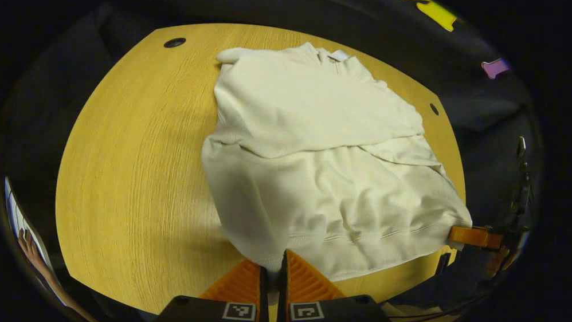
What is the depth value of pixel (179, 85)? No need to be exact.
182 mm, roughly.
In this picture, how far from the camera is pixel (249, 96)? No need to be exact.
That's 168 mm.
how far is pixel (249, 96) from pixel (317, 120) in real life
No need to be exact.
Best guess: 73 mm.
